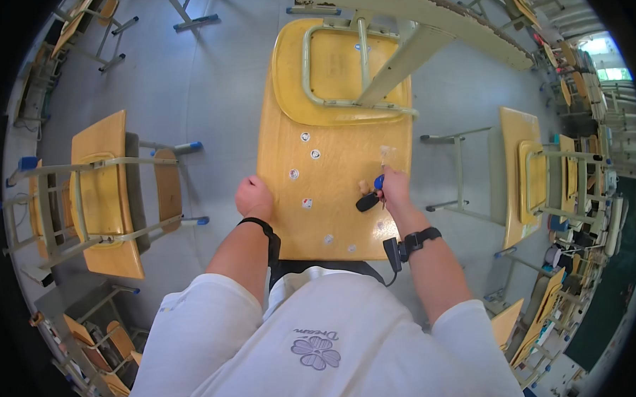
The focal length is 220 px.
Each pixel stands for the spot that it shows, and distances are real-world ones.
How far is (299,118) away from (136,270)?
0.720 m

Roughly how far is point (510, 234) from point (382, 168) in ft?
2.284

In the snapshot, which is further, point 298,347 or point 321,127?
point 321,127

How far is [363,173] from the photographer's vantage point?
554mm

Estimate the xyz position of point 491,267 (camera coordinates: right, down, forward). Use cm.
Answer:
(191.6, 75.5, 175.1)

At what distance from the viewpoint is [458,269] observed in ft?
1.037

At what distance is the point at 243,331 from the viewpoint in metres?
0.182

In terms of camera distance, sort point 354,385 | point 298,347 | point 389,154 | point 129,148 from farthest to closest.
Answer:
1. point 129,148
2. point 389,154
3. point 298,347
4. point 354,385

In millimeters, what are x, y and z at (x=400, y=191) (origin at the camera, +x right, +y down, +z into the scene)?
(181, -17, 454)

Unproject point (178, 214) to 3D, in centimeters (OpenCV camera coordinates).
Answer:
(-60.5, 6.3, 80.1)

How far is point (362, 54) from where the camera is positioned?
1.397 feet

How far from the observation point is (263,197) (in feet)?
1.642

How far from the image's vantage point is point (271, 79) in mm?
480

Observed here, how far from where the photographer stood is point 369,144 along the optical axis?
0.549 metres

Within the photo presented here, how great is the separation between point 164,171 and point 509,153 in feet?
4.559

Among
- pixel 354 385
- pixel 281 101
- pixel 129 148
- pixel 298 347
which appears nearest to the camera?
pixel 354 385

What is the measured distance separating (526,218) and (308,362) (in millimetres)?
1068

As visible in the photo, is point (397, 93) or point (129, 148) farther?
point (129, 148)

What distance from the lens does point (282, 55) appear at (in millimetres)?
469

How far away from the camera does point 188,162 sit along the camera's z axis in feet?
4.019

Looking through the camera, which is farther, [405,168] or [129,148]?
[129,148]

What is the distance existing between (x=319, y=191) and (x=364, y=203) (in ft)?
0.393

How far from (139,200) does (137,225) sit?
11.3cm
